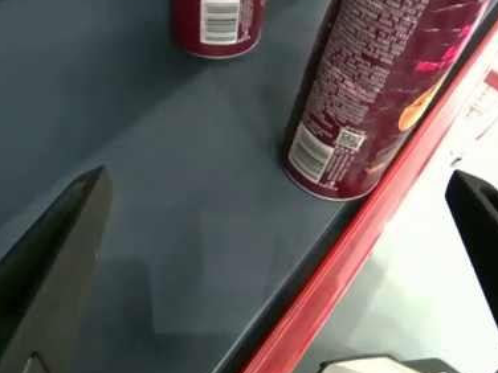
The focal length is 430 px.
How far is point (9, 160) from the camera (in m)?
0.248
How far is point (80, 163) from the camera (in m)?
0.252
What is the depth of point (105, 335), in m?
0.206
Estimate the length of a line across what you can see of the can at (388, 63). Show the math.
True size ~ 5.9 cm
Endpoints: (321, 27), (438, 90)
Size in the image = sqrt((438 - 321)**2 + (90 - 27)**2) = 133 px
